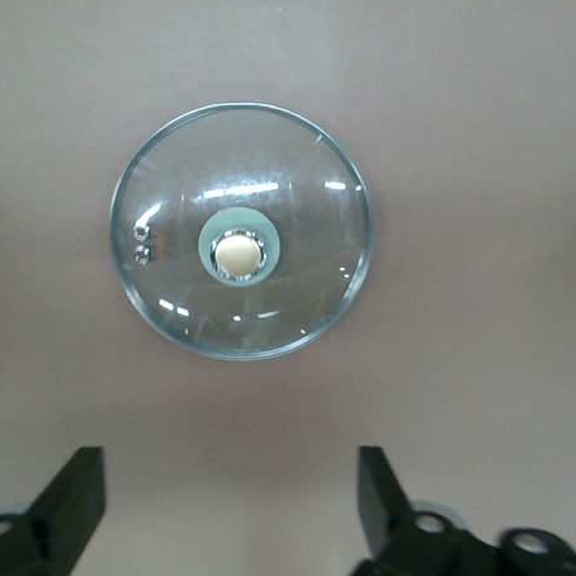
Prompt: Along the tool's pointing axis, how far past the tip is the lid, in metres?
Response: 0.277

